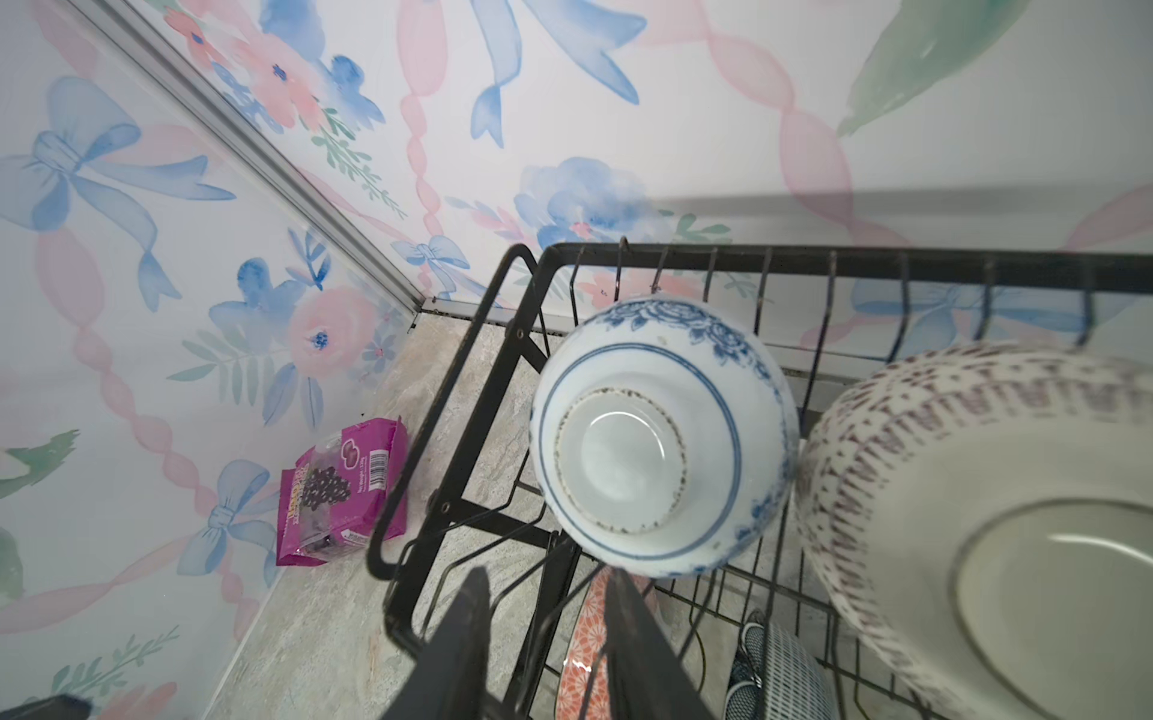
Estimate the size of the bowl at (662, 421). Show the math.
Physical span ≈ 9.7 cm
Edge pixels: (587, 551), (735, 323)
Span in pixels = √((735 − 587)² + (551 − 323)²) = 272 px
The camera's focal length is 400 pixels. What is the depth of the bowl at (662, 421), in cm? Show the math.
Depth = focal length × physical span ÷ span in pixels = 400 × 9.7 ÷ 272 = 14.3 cm
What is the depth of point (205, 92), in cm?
43.7
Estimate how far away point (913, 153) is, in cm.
24.0
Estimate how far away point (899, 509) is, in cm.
11.4
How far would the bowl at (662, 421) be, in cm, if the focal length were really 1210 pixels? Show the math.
Depth = focal length × physical span ÷ span in pixels = 1210 × 9.7 ÷ 272 = 43.2 cm
